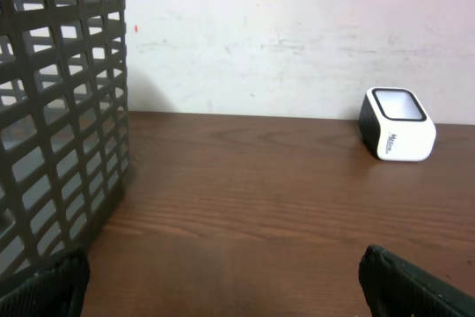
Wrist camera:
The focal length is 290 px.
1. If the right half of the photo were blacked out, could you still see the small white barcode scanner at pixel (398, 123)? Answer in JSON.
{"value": "no"}
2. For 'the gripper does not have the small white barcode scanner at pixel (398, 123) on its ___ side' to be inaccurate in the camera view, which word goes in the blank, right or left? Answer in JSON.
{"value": "right"}
